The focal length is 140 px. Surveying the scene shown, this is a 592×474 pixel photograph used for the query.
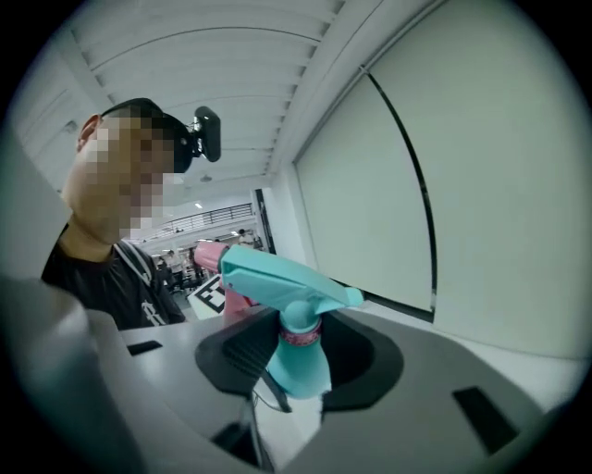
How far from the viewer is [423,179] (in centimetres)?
66.7

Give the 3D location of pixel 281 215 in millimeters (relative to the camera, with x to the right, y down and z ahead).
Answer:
(-389, -485, 3004)

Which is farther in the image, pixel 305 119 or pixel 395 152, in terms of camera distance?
pixel 305 119

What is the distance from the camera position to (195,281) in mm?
3427

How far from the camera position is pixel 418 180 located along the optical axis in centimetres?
69.8

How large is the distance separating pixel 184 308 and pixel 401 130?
15.774 feet

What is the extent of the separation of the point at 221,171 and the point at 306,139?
1.800m

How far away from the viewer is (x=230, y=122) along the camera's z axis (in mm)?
1346

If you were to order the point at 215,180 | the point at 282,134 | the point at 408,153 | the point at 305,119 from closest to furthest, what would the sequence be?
the point at 408,153 < the point at 305,119 < the point at 282,134 < the point at 215,180

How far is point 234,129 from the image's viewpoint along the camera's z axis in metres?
1.479

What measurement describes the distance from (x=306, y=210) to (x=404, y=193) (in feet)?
5.252

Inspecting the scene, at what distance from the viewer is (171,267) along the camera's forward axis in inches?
133.31

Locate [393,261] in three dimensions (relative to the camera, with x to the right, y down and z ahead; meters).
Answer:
(0.789, 0.202, 1.033)

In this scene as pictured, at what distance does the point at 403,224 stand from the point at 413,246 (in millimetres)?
176

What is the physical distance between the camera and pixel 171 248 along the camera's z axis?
3770 mm

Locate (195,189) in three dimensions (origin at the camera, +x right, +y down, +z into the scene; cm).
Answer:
(-232.0, -107.6, 260.6)

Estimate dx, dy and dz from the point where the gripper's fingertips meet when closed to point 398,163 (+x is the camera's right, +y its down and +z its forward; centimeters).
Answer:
(69.6, -57.1, 68.1)

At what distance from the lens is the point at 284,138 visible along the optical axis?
5.648 ft

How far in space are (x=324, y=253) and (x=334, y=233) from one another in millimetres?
464

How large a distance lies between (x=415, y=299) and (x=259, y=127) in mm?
2606

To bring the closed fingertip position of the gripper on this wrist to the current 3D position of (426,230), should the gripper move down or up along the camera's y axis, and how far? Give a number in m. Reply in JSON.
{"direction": "up", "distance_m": 0.096}

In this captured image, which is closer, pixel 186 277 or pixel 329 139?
pixel 329 139

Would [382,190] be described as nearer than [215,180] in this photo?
Yes

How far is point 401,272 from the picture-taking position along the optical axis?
3.199 feet

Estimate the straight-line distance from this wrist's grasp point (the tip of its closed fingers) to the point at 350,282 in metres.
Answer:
1.771

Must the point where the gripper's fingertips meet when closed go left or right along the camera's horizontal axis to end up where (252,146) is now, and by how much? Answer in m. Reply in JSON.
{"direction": "left", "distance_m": 0.768}

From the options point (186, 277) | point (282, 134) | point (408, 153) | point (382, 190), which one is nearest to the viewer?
point (408, 153)
